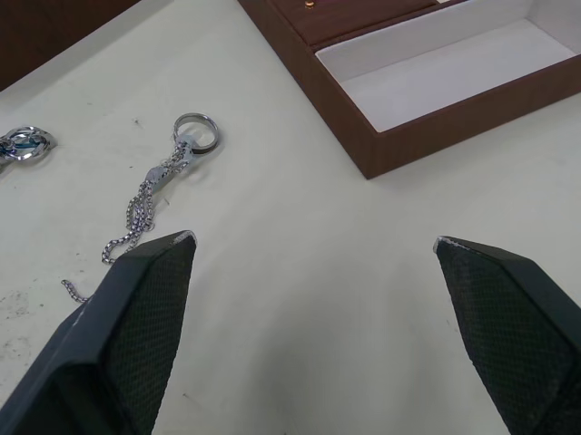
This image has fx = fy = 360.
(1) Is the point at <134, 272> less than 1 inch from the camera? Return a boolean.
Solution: false
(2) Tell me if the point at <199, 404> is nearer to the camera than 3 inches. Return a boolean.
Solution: false
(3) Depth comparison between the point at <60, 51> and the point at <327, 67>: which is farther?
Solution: point at <60, 51>
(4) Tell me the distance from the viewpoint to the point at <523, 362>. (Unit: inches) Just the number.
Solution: 2.6
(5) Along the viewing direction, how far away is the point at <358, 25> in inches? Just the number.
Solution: 7.2
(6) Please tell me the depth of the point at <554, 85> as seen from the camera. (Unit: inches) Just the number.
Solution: 6.5
